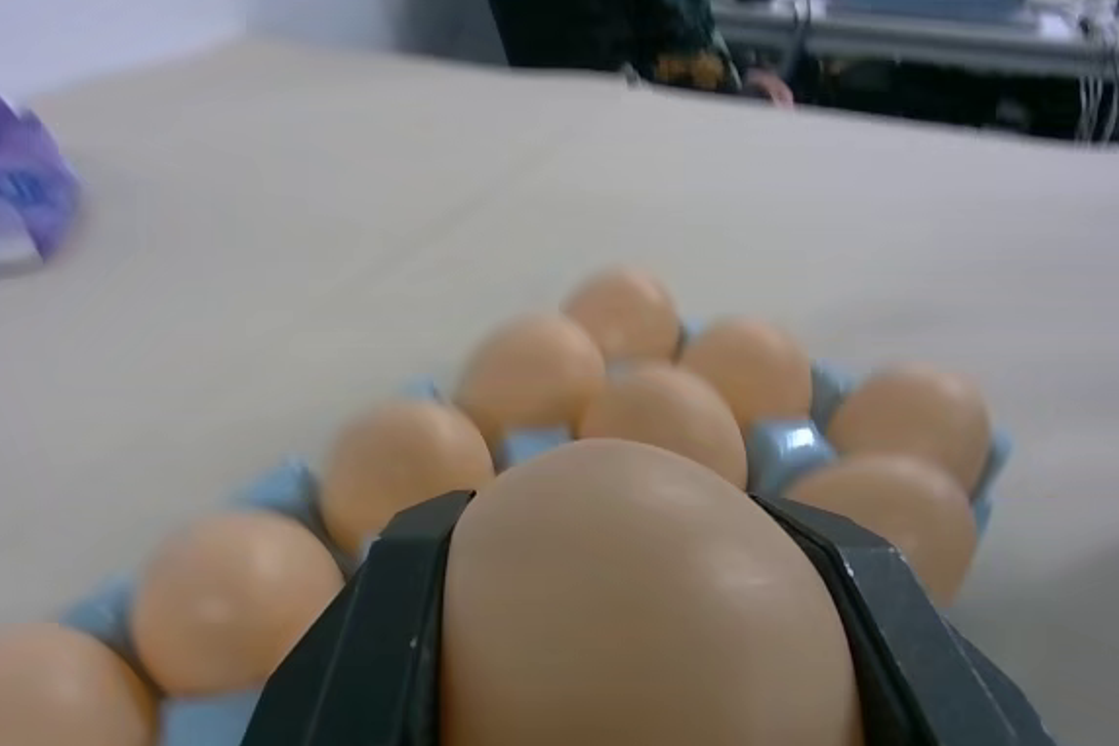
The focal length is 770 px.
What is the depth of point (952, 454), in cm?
19.7
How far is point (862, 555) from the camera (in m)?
0.076
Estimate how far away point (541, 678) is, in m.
0.065
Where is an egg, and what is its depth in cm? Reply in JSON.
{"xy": [651, 721], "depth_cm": 6.2}
